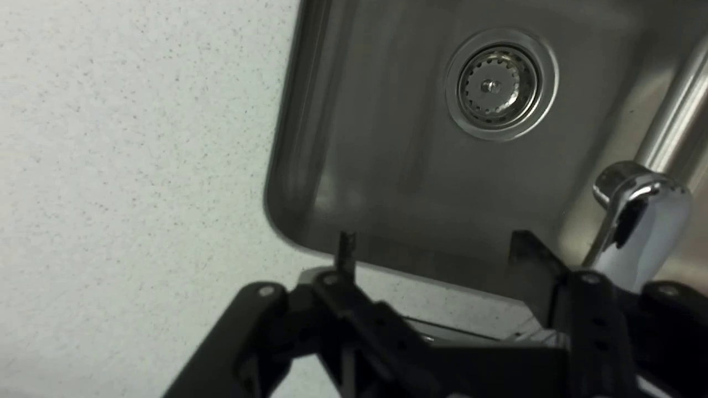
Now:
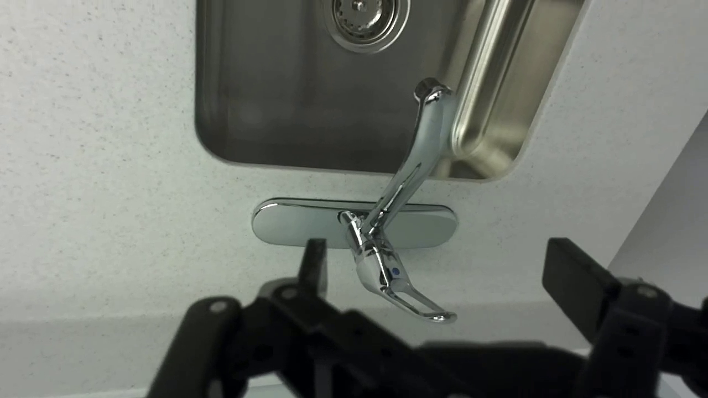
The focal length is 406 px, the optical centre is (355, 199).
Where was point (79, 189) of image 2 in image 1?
[121, 250]
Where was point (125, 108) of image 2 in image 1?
[189, 162]
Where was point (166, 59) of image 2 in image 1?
[244, 111]
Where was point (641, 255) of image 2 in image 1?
out of view
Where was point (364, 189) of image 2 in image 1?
[471, 315]
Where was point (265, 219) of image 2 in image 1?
hidden
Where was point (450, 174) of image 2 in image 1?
hidden
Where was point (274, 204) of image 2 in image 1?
hidden
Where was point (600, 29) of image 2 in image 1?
out of view
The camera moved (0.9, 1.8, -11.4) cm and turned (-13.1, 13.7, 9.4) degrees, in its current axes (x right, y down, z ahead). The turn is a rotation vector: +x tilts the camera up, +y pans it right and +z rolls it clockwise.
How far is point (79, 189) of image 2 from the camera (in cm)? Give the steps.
Same point in image 1: (121, 250)
Lens distortion: small
With the camera's turn undone = (121, 250) rotated by (13.1, -13.7, -9.4) degrees = (-20, 211)
Disparity in x = -20 − 79 = -99 px
Pixels from centre = -20 − 355 = -375 px
Depth = (focal length × move right − pixels from centre × move ahead) ÷ disparity = (406 × 0.9 − (-375) × (-11.4)) ÷ (-99) = (365.4 − 4275) ÷ (-99) = -3909.6 ÷ (-99) = 39.5 cm
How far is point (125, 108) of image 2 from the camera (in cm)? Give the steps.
Same point in image 1: (189, 162)
Lens distortion: small
With the camera's turn undone = (189, 162) rotated by (13.1, -13.7, -9.4) degrees = (36, 95)
Disparity in x = 36 − 125 = -89 px
Pixels from centre = 36 − 355 = -319 px
Depth = (focal length × move right − pixels from centre × move ahead) ÷ disparity = (406 × 0.9 − (-319) × (-11.4)) ÷ (-89) = (365.4 − 3636.6) ÷ (-89) = -3271.2 ÷ (-89) = 36.8 cm
